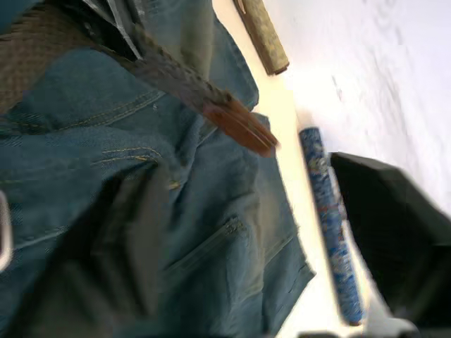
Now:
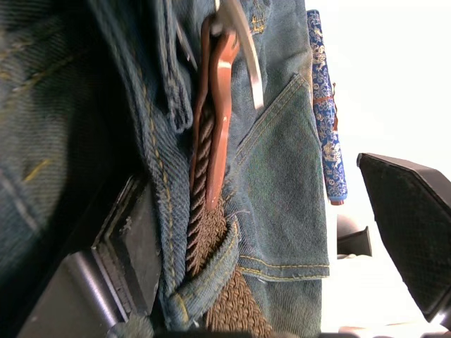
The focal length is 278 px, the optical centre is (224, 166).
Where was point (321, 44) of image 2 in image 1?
[322, 156]
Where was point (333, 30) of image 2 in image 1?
[336, 143]
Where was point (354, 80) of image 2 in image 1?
hidden
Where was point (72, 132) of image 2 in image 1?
out of view
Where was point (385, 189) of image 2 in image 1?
on the gripper
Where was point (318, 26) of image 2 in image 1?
[317, 142]
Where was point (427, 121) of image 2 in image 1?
out of view
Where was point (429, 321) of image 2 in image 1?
out of view
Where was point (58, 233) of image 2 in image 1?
out of view
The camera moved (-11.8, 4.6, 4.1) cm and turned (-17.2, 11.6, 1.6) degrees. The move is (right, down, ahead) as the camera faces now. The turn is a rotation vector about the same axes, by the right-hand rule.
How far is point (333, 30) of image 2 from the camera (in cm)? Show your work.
Same point in image 1: (336, 143)
Lens distortion: small
Corrected for the turn = (336, 143) rotated by (17.2, -11.6, -1.6) degrees = (278, 56)
Disparity in x = 278 − 333 = -55 px
Pixels from centre = 278 − 224 = 54 px
Depth = (focal length × move right − pixels from centre × move ahead) / disparity = (278 × (-11.8) − 54 × 4.1) / (-55) = (-3280.4 − 221.4) / (-55) = -3501.8 / (-55) = 63.7 cm
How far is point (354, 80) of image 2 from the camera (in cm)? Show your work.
Same point in image 1: hidden, so can't triangulate
Depth by eye ≈ 67.3 cm
